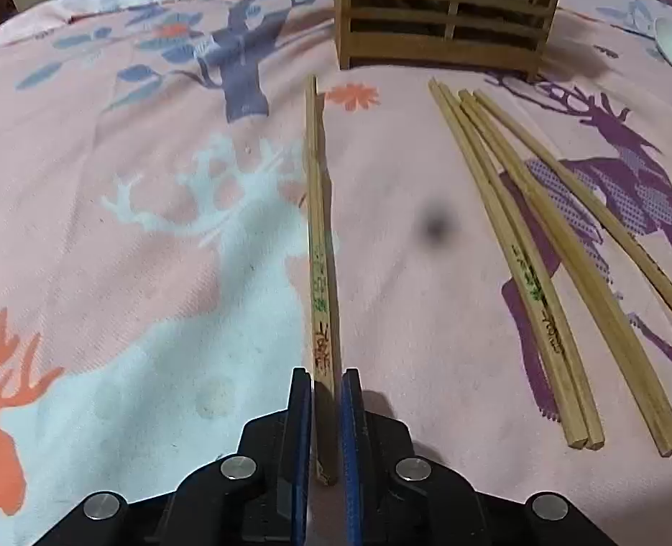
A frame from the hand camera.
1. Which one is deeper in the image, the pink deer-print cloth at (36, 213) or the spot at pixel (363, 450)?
The pink deer-print cloth at (36, 213).
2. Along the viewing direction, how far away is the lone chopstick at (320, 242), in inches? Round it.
Roughly 6 inches.
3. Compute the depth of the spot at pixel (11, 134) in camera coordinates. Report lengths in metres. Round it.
Roughly 0.21 metres.
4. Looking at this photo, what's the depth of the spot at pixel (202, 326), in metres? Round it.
Roughly 0.14 metres.
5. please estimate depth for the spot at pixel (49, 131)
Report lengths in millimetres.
Roughly 209 millimetres.
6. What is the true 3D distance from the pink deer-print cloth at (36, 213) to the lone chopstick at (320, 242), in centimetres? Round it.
Roughly 13 centimetres.
